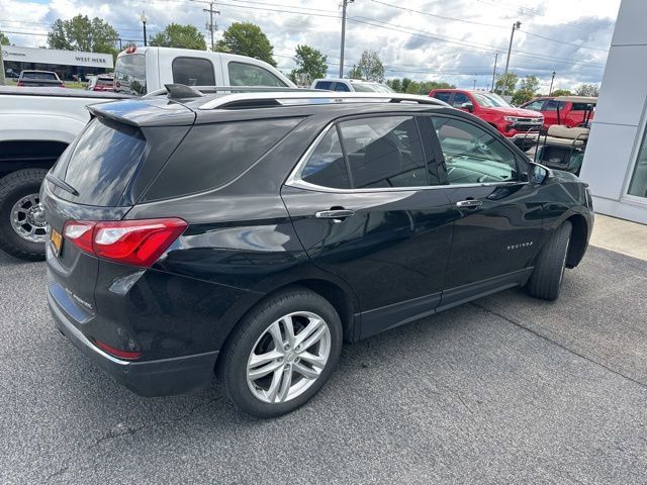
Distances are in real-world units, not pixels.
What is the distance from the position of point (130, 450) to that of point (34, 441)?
489mm

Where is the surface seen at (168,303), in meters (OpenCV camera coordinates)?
(-0.69, 0.27, 2.04)

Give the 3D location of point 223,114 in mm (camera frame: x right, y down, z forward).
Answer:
(-502, -645, 2312)

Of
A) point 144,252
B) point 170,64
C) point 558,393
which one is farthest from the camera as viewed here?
point 170,64

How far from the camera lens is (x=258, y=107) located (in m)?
2.47

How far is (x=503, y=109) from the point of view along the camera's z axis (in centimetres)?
1494

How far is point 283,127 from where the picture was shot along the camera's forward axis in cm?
246

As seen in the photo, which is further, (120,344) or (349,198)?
(349,198)

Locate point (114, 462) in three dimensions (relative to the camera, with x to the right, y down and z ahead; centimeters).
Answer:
(-101, 106, 221)

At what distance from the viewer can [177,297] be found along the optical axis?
204 cm

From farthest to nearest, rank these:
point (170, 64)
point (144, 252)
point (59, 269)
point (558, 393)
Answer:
1. point (170, 64)
2. point (558, 393)
3. point (59, 269)
4. point (144, 252)

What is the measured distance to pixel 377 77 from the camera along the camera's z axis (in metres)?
75.5

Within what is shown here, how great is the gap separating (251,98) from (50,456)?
6.75 ft

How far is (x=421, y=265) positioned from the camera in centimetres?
296

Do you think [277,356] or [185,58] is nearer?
[277,356]

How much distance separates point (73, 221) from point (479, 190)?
2.58 m

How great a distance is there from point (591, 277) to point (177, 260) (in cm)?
453

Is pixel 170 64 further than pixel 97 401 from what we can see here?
Yes

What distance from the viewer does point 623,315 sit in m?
4.02

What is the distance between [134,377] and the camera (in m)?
2.10

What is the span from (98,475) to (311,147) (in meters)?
1.92

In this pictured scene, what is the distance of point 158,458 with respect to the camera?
2254mm

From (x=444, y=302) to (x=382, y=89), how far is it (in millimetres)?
12909
